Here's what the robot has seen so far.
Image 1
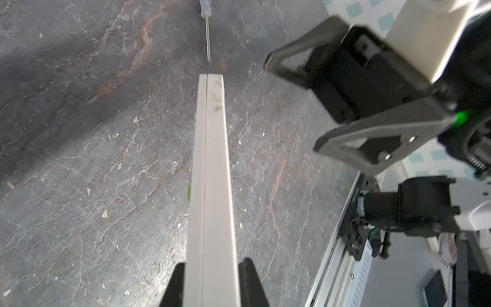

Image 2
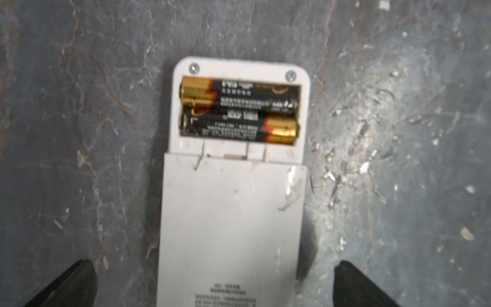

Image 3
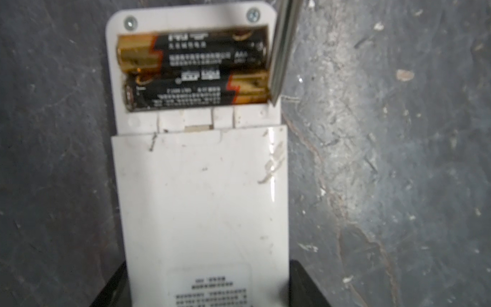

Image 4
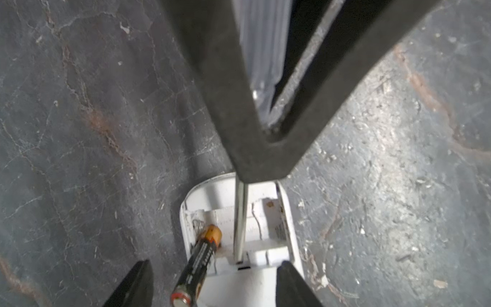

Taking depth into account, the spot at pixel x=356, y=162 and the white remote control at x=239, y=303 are 9.3 cm apart.
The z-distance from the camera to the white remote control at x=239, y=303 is 13.1 cm.
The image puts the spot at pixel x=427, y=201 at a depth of 13.8 cm.
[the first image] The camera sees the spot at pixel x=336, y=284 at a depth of 44.0 cm.
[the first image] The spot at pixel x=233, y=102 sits 33.5 cm from the camera.
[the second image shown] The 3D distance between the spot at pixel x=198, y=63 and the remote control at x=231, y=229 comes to 6.1 cm.
